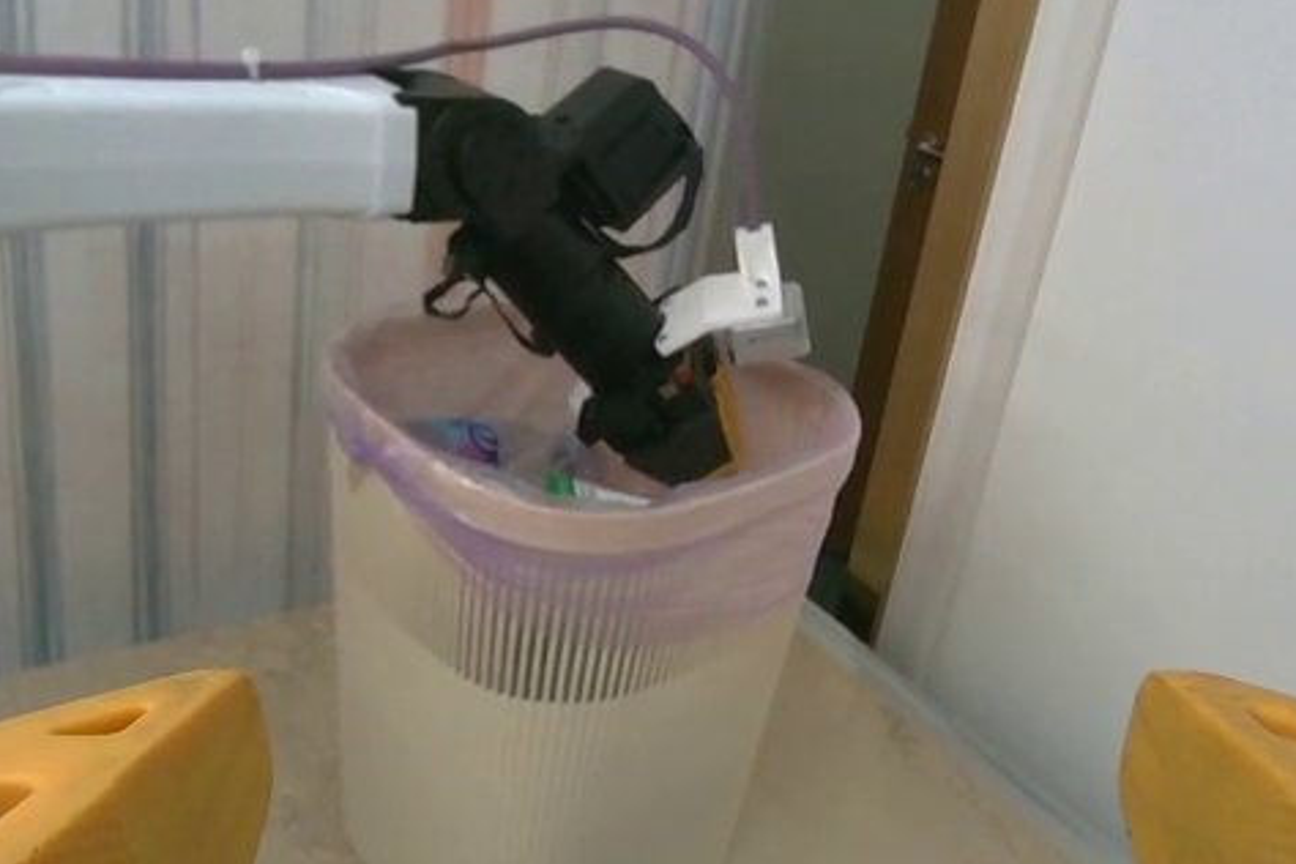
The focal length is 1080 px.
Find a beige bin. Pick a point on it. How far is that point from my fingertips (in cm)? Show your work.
Where the fingertips would meet: pixel (695, 721), depth ≈ 9.4 cm
Beige bin: pixel (559, 668), depth ≈ 47.3 cm
Ahead = object depth − fingertip depth = 47.3 − 9.4 = 37.9 cm
Right of the fingertips ≈ -5.7 cm
Down from the fingertips ≈ 11.4 cm
Straight-line distance = √(ahead² + right² + down²) = √(37.9² + (-5.7)² + 11.4²) = 40.0 cm
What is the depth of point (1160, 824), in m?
0.088
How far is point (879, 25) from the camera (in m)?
2.550
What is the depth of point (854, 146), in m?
2.639
